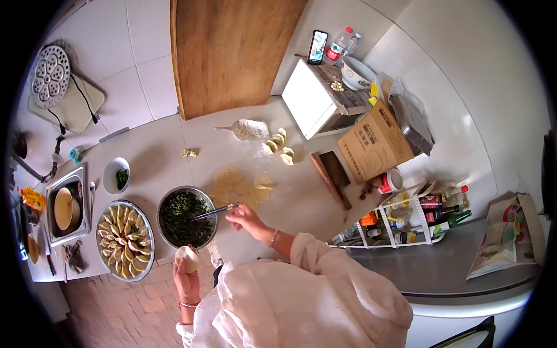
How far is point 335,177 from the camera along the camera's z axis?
2.818 feet

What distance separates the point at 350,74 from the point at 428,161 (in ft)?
1.966

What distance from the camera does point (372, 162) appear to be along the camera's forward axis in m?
0.757

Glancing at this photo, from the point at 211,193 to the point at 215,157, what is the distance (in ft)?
0.489

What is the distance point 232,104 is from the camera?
0.768 m

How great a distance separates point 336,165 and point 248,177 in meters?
0.452

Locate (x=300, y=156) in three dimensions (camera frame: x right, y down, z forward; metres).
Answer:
(0.077, -0.086, 0.821)

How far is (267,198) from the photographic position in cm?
70.3

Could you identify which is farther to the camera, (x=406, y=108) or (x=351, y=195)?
(x=351, y=195)

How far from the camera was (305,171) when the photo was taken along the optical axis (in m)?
0.794

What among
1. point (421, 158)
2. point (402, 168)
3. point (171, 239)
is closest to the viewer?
point (171, 239)

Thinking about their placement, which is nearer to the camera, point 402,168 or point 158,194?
point 158,194

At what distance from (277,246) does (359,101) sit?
659mm

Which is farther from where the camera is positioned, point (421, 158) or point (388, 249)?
point (388, 249)

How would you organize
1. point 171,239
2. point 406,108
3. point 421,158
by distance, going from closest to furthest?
point 171,239, point 406,108, point 421,158

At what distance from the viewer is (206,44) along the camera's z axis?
0.422 meters

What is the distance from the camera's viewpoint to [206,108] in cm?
71.2

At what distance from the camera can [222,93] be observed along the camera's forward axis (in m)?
0.672

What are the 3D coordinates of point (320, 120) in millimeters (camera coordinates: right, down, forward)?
(154, -228, 713)

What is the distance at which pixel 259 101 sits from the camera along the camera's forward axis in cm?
81.8

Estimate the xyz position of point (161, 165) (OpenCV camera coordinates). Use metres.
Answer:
(-0.500, -0.040, 0.609)

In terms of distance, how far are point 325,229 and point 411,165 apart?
0.602 metres

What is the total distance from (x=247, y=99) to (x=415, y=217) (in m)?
1.113
